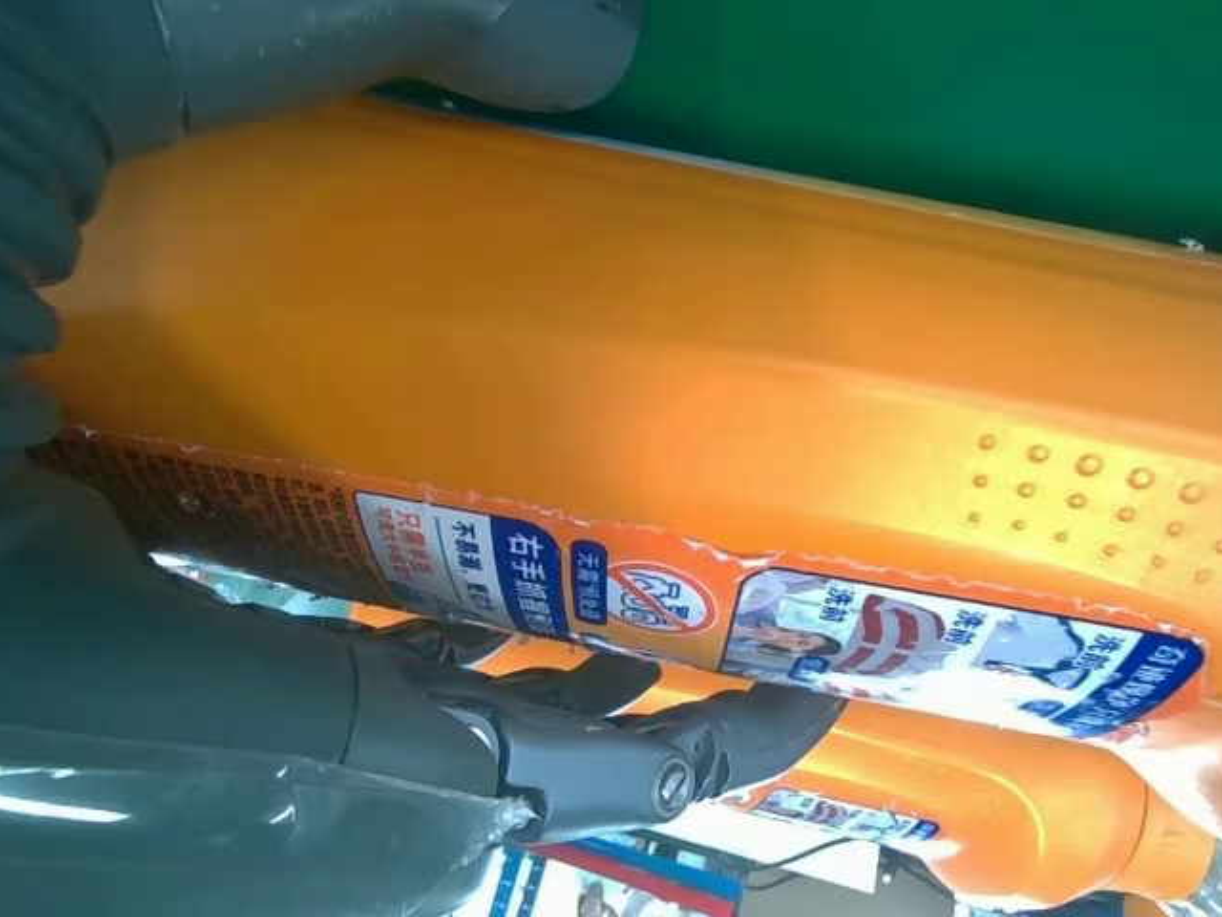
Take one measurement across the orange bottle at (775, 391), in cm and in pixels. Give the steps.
Real span ≈ 7.7 cm
Endpoints: (724, 670), (813, 187)
Span in the image = √((813 − 724)² + (670 − 187)²) = 491 px
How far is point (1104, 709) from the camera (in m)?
0.120
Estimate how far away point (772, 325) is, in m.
0.107
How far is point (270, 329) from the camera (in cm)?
11.3
